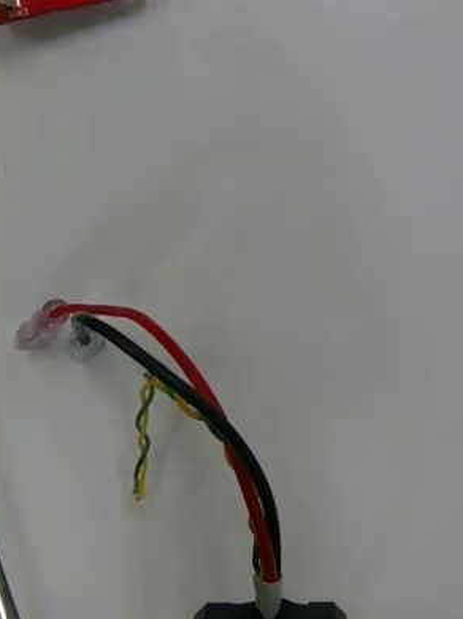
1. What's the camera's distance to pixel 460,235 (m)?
Around 0.131 m.
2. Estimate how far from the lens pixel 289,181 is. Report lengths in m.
Around 0.135 m.
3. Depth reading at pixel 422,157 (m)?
Around 0.130 m.
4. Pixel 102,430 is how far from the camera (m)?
Around 0.150 m.
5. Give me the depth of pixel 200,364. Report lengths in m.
Around 0.144 m.
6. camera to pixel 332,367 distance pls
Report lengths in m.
Around 0.140 m.
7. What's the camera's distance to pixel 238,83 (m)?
Around 0.133 m.
